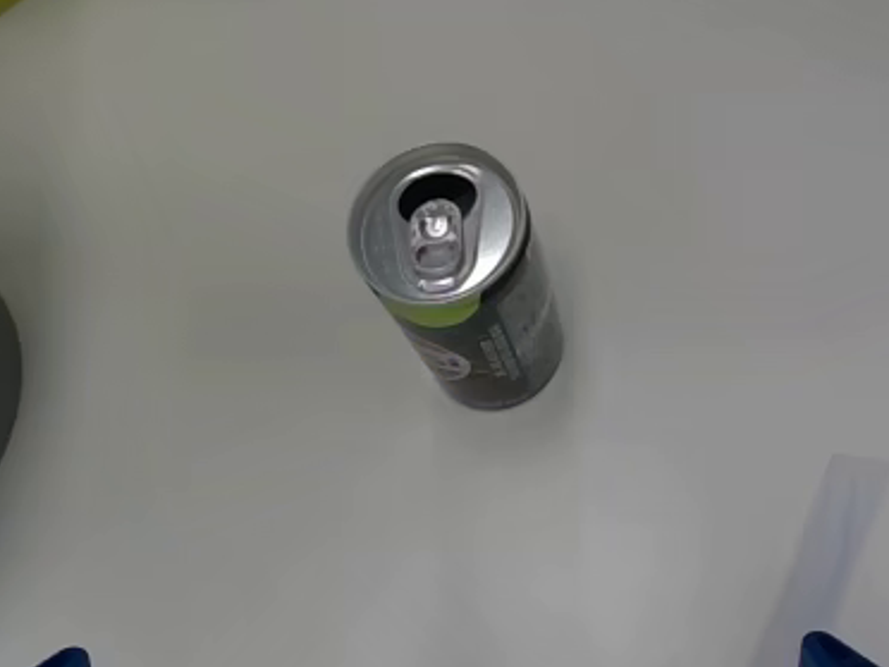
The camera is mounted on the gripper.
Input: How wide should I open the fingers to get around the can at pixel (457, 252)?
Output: Measured across, the can at pixel (457, 252) comes to 0.046 m.
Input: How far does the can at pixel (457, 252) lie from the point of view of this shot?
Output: From the lens, the can at pixel (457, 252) is about 0.266 m away.
